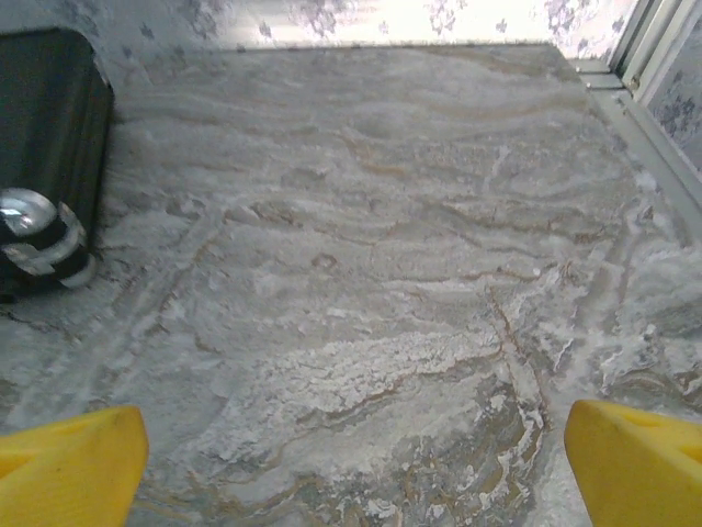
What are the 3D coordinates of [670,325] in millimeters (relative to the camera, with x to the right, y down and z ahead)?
(170, 33, 226)

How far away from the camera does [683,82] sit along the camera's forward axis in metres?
0.394

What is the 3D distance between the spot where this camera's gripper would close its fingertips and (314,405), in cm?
11.4

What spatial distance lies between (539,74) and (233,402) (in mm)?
379

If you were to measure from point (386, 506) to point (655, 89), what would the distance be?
47.1cm

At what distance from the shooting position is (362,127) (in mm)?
338

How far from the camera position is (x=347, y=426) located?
19.5 cm

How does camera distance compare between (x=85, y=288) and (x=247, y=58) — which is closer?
(x=85, y=288)

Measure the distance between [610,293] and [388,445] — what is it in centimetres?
15.2

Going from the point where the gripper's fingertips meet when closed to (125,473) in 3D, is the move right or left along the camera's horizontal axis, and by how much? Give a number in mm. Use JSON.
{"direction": "left", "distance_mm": 48}

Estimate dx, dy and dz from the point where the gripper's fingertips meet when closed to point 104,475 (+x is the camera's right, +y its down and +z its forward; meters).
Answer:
(-0.048, 0.005, -0.013)

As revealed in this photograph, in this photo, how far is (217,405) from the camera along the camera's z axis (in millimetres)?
201

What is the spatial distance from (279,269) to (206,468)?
11.0cm

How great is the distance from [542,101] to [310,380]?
0.306 metres

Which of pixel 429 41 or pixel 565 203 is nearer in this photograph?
pixel 565 203

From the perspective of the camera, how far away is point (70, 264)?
8.84 inches

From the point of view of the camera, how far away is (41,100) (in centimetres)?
24.8

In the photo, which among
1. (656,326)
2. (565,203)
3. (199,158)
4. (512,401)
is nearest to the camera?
(512,401)

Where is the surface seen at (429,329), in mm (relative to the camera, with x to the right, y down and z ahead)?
(40, 35, 226)

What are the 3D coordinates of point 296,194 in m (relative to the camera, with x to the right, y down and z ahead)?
(-0.038, -0.047, 0.290)

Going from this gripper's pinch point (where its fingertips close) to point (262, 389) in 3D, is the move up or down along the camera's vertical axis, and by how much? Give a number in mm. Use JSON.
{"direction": "down", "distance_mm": 25}

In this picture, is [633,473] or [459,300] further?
[459,300]

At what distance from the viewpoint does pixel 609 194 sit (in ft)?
0.947

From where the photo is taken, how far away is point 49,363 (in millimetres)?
214

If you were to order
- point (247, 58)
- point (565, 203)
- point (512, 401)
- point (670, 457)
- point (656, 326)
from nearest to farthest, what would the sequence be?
point (670, 457) < point (512, 401) < point (656, 326) < point (565, 203) < point (247, 58)

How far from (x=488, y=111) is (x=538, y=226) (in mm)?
130

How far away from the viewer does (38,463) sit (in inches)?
2.64
